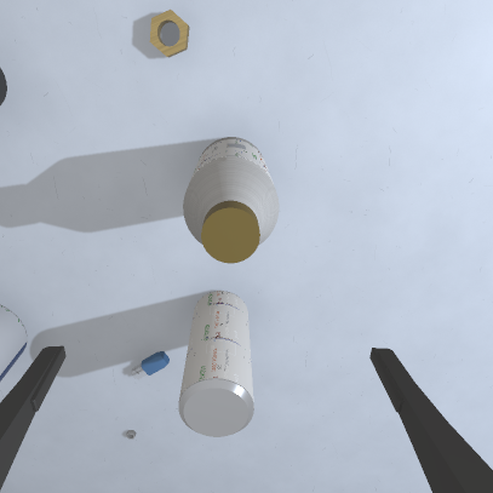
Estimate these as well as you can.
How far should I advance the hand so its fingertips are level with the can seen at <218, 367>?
0.114m
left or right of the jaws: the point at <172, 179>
Left
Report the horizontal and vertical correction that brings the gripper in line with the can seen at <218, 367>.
0.002m to the left, then 0.106m down
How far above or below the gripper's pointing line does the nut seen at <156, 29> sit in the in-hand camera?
0.103m up
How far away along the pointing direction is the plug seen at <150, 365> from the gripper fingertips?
0.216m
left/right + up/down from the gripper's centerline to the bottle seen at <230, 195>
0.006m to the right, then 0.020m up
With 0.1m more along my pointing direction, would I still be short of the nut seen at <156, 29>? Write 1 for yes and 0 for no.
1
